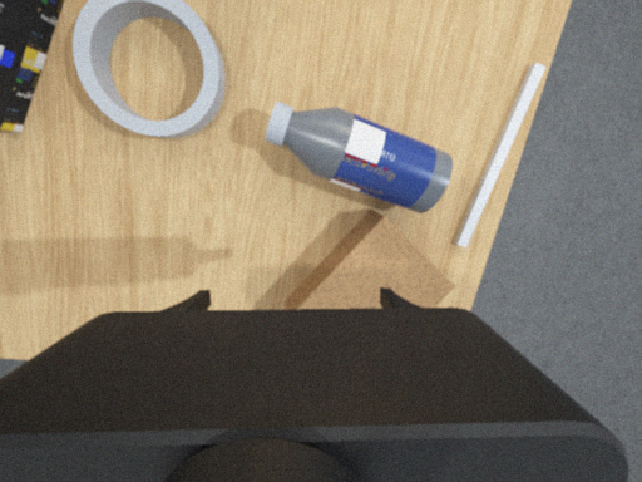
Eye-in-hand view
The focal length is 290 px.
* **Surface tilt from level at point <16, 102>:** 90 deg
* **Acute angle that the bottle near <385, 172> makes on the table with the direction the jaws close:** 20 deg
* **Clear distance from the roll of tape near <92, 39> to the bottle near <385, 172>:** 4.4 centimeters
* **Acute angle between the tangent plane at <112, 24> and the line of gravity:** 0 deg
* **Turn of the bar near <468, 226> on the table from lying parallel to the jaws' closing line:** 73 deg
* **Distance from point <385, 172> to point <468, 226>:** 12.7 centimeters
